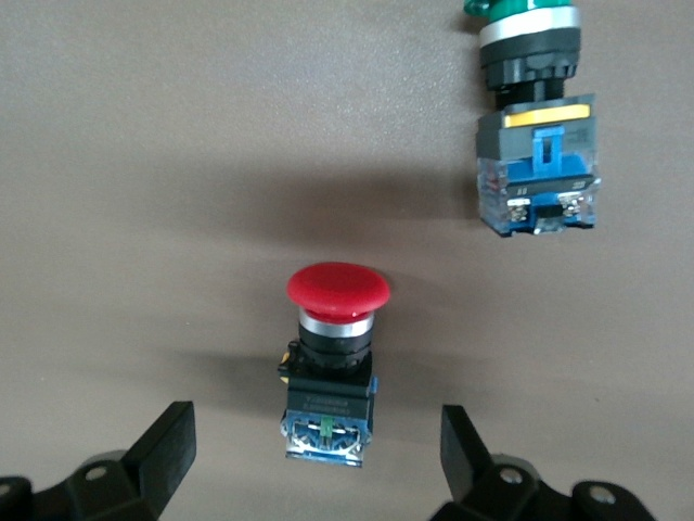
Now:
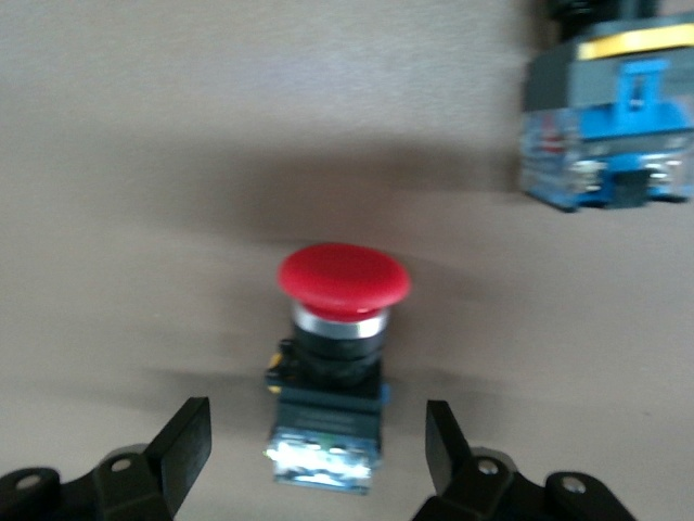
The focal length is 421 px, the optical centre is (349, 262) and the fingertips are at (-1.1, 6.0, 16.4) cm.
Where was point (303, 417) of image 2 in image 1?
[308, 402]
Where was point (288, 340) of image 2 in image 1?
[295, 342]
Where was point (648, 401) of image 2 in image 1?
[597, 389]
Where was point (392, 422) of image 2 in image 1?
[380, 398]
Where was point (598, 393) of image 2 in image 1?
[554, 381]
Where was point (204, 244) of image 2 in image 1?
[213, 248]
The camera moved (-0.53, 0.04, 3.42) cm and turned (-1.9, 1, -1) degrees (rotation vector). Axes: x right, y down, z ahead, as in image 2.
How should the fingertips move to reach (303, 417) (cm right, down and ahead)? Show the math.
Same point in image 1: (308, 402)
Lens distortion: small
With the camera's turn undone = (308, 402) rotated by (1.9, -1, 1) degrees = (299, 386)
Shift in y = 386 − 417 = -31 px
Pixels from centre = 386 − 262 = 124 px
Depth = (focal length × move down − pixels from centre × move ahead) ÷ shift = (421 × 0.04 − 124 × 3.42) ÷ (-31) = (16.84 − 424.08) ÷ (-31) = -407.24 ÷ (-31) = 13.1 cm
Right of the camera = (x − centre x) × depth ÷ focal length = (303 − 349) × 13.1 ÷ 421 = -1.4 cm
Down from the camera = (y − centre y) × depth ÷ focal length = (417 − 262) × 13.1 ÷ 421 = 4.8 cm
Offset = (right, down, depth) − fingertips = (-1.4, 4.8, 13.1) − (-1.1, 6.0, 16.4) = (-0.3, -1.2, -3.3) cm
Between the fingers? maybe
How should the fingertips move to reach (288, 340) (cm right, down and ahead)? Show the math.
Same point in image 1: (295, 342)
Lens distortion: small
With the camera's turn undone = (295, 342) rotated by (1.9, -1, 1) degrees = (287, 327)
Shift in y = 327 − 340 = -13 px
Pixels from centre = 327 − 262 = 65 px
Depth = (focal length × move down − pixels from centre × move ahead) ÷ shift = (421 × 0.04 − 65 × 3.42) ÷ (-13) = (16.84 − 222.3) ÷ (-13) = -205.46 ÷ (-13) = 15.8 cm
Right of the camera = (x − centre x) × depth ÷ focal length = (288 − 349) × 15.8 ÷ 421 = -2.3 cm
Down from the camera = (y − centre y) × depth ÷ focal length = (340 − 262) × 15.8 ÷ 421 = 2.9 cm
Offset = (right, down, depth) − fingertips = (-2.3, 2.9, 15.8) − (-1.1, 6.0, 16.4) = (-1.2, -3.1, -0.6) cm
Between the fingers? no
